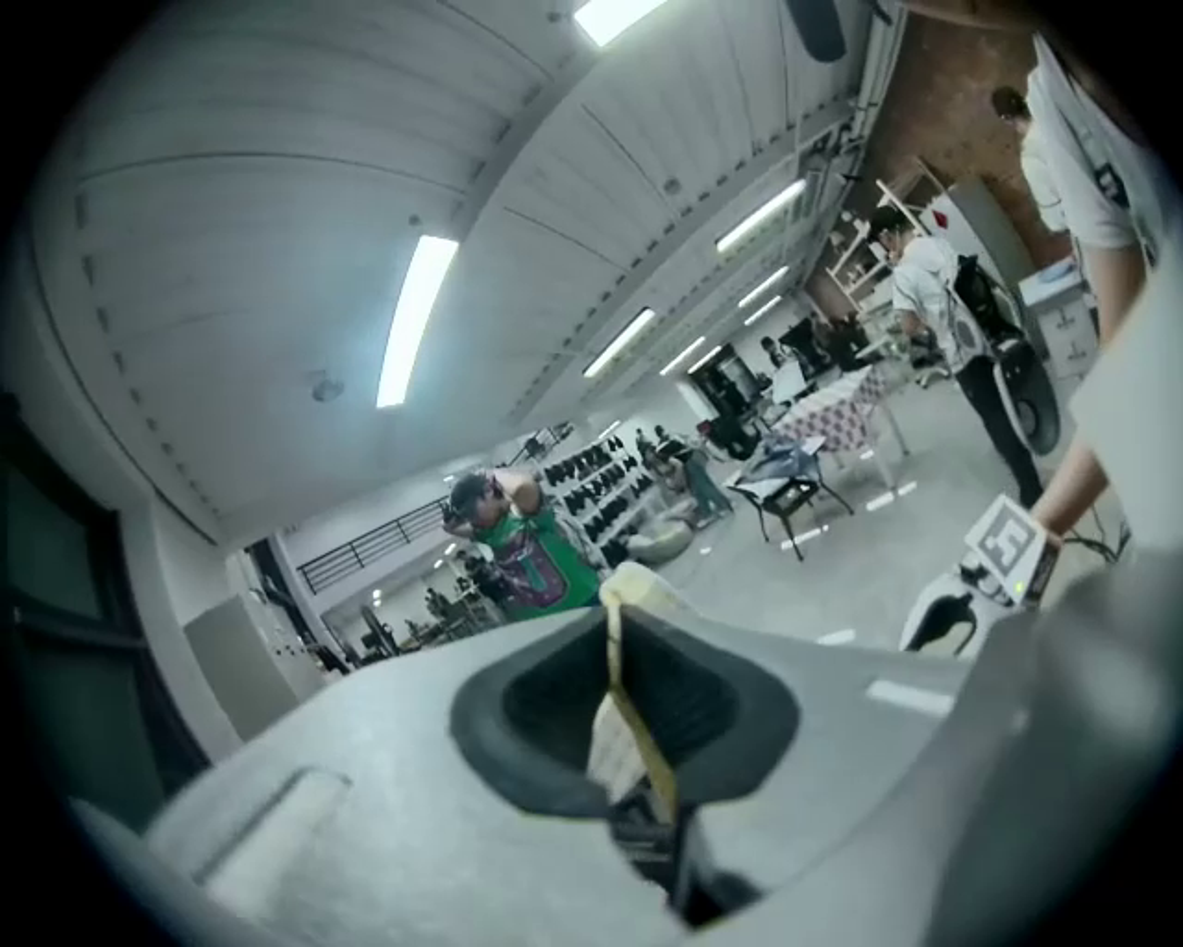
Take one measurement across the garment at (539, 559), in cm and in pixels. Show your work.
Real size: about 32.2 cm
Endpoints: (507, 578), (570, 543)
Size in pixels = sqrt((570 - 507)^2 + (578 - 543)^2) = 72 px
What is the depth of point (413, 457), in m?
2.883
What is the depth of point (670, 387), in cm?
514.4
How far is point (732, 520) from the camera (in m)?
3.155
